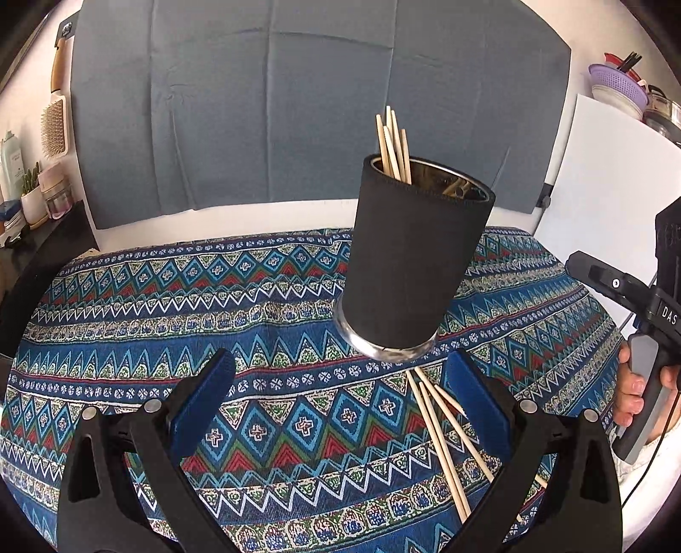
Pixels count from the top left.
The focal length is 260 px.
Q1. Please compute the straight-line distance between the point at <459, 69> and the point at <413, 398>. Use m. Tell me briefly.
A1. Looks like 0.563 metres.

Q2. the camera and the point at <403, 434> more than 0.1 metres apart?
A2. Yes

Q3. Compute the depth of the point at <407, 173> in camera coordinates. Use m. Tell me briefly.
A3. Maybe 0.219 metres.

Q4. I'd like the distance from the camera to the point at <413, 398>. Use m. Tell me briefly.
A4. It's about 0.210 metres away.

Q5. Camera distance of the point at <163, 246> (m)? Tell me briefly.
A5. About 0.317 metres from the camera.

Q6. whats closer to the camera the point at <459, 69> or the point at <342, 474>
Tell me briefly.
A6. The point at <342, 474> is closest.

